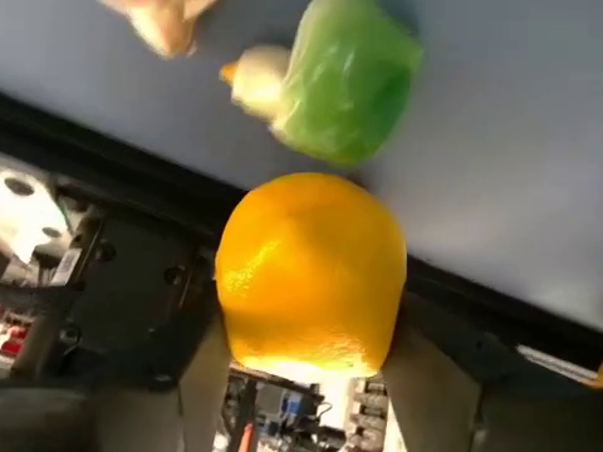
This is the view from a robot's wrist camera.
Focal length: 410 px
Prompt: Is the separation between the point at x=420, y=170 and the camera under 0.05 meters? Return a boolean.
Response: false

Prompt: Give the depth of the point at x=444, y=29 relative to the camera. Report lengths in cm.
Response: about 7.5 centimeters

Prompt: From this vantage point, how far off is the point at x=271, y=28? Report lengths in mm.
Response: about 81 millimeters

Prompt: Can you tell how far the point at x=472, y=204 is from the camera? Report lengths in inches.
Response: about 4.8 inches

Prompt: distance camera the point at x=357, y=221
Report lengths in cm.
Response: about 8.7 centimeters

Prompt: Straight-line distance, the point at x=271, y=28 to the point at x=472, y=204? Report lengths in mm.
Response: about 77 millimeters

